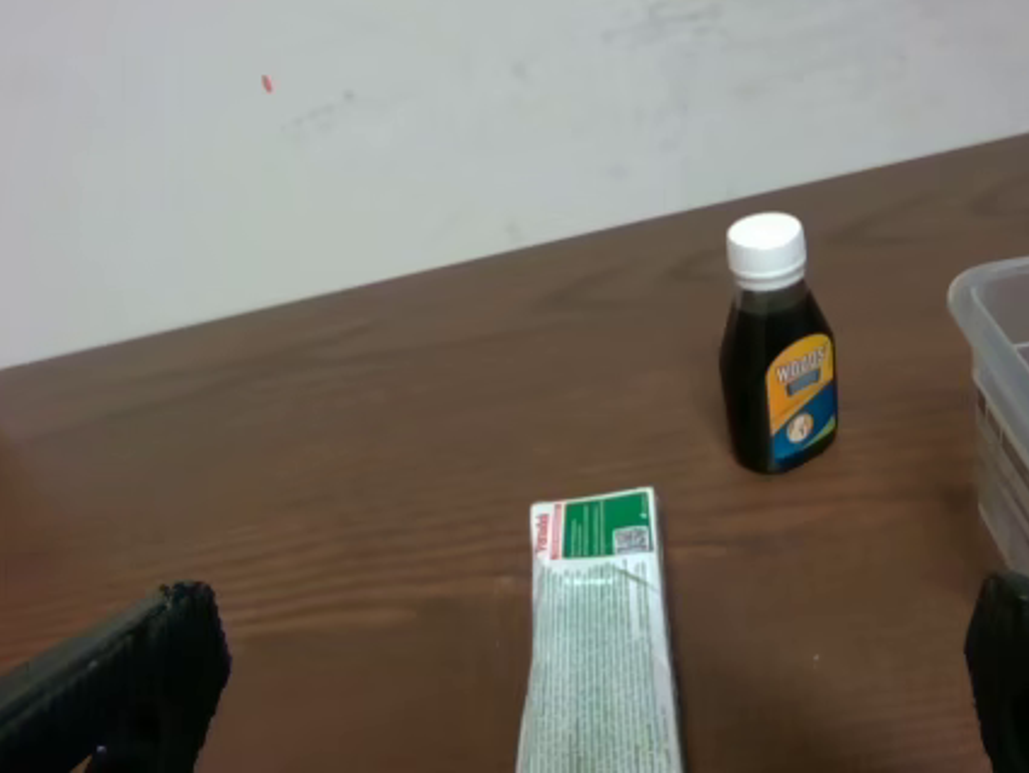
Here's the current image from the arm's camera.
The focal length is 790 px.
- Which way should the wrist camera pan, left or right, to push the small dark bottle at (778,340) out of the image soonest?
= left
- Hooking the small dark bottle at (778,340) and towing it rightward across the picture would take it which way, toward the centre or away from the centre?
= away from the centre
